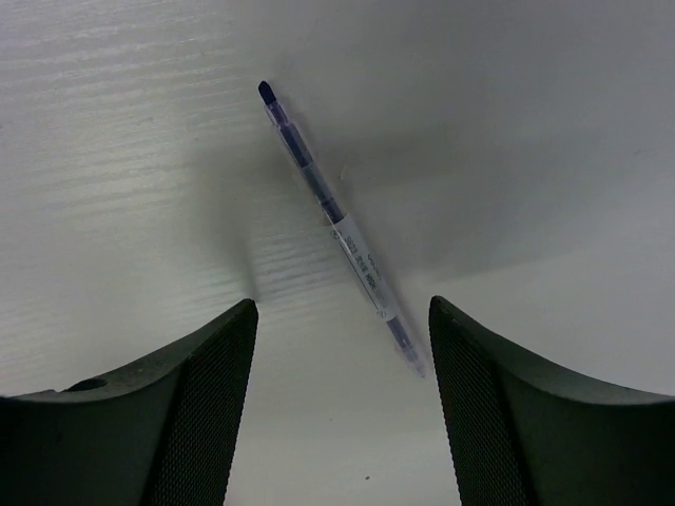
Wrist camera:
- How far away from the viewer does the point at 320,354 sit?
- About 6.9 in.
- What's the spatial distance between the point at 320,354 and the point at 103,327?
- About 3.3 in.
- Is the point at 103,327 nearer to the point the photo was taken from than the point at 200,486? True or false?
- False.
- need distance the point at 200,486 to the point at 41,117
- About 4.1 in.
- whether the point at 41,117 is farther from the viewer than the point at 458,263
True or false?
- False.
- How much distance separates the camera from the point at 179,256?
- About 5.5 in.
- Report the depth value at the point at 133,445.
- About 2.6 in.
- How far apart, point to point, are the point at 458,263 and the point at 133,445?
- About 4.8 in.
